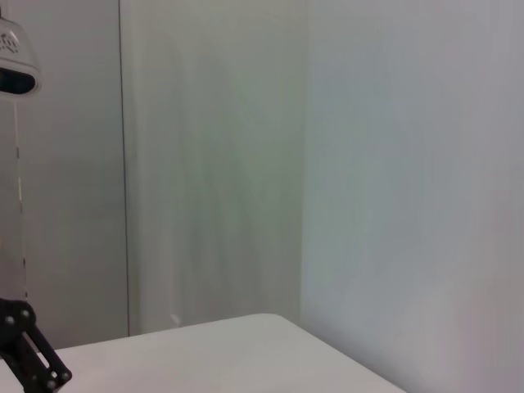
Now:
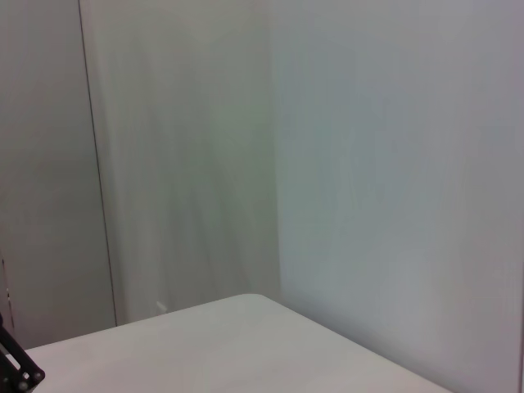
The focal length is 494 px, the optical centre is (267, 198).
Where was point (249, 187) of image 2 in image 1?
[274, 207]
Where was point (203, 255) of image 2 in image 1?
[222, 270]
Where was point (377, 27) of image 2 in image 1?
[417, 60]
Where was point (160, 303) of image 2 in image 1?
[174, 315]
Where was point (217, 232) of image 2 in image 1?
[238, 249]
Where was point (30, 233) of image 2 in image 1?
[53, 236]
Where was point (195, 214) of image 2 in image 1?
[217, 230]
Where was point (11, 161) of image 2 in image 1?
[42, 164]
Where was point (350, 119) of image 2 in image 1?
[384, 148]
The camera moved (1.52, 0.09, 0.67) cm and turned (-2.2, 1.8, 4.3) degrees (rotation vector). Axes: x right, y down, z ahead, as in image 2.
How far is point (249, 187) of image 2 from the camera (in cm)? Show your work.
Match in image 1: (274, 207)
Lens distortion: small
With the camera's turn undone = (274, 207) rotated by (2.2, -1.8, -4.3) degrees = (258, 188)
Parallax in x = 258 - 249 = 9 px, too small to triangulate
Estimated depth ≈ 77.9 cm
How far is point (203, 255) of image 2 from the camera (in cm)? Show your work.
Match in image 1: (222, 270)
Lens distortion: small
With the camera's turn undone = (222, 270) rotated by (2.2, -1.8, -4.3) degrees = (211, 255)
Parallax in x = 211 - 203 = 8 px, too small to triangulate
Estimated depth ≈ 94.7 cm
